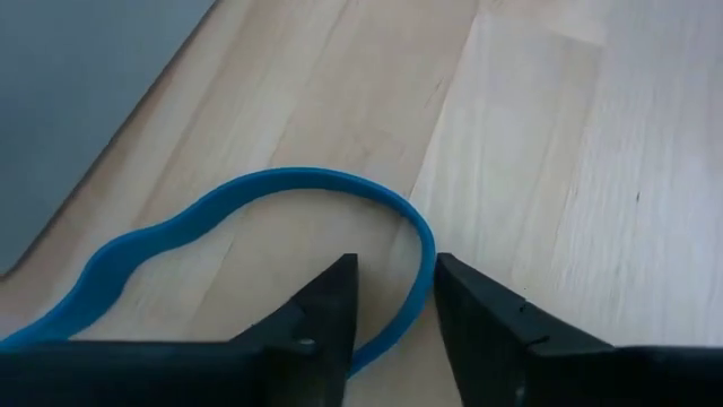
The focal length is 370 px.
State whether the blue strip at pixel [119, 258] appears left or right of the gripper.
left
